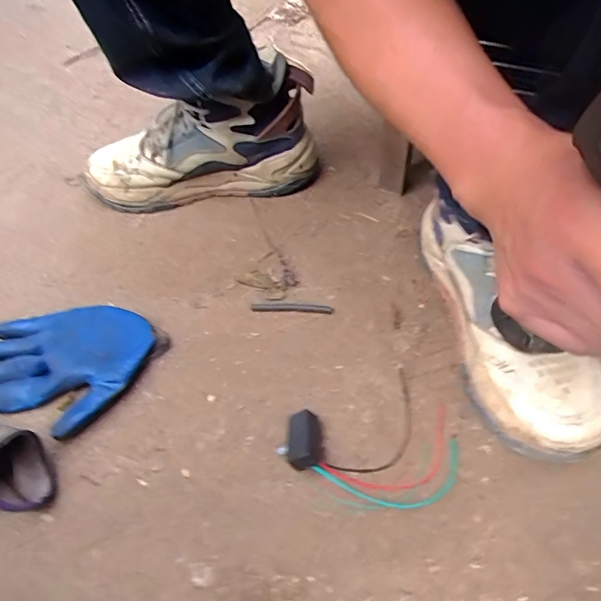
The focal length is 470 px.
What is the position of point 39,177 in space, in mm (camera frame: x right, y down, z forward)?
(-358, -168, 643)

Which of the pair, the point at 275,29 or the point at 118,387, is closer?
the point at 118,387

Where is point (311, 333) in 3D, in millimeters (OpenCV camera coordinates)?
(11, 33, 476)

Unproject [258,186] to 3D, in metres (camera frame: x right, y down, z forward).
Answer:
(-0.050, -0.137, 0.571)

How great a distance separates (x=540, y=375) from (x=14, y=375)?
470mm

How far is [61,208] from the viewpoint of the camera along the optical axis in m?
0.61

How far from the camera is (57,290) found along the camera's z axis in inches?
21.06

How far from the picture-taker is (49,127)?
73.9 centimetres

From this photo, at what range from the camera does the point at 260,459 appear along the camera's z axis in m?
0.41

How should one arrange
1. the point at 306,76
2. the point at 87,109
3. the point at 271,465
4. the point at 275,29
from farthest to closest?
the point at 275,29 > the point at 87,109 > the point at 306,76 > the point at 271,465

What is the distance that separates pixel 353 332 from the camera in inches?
18.74

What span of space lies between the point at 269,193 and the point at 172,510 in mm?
368

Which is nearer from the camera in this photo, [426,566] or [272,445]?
[426,566]

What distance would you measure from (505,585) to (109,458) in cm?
33.5

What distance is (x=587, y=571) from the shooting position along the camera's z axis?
13.82 inches

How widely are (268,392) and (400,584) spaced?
0.19 m

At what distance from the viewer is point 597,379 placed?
38.2 centimetres

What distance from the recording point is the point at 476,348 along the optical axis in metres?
0.42

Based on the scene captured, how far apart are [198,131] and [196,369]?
0.830 feet

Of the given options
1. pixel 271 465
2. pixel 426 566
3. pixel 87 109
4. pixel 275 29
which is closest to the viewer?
pixel 426 566

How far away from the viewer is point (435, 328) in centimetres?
47.4

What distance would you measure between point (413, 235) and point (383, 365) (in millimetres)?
168
